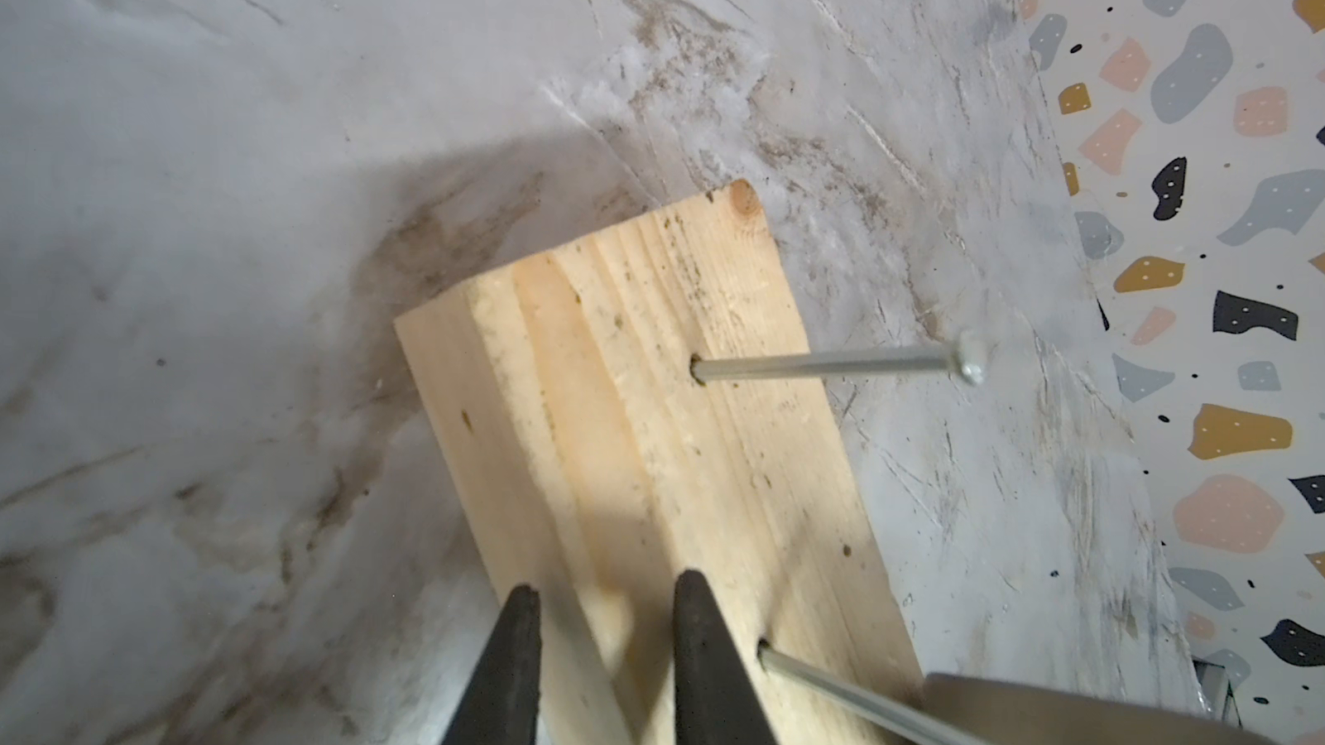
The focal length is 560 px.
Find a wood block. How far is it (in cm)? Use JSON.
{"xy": [630, 475], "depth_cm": 9.4}
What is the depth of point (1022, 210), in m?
0.343
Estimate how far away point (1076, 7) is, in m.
0.441
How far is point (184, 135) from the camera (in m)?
0.098
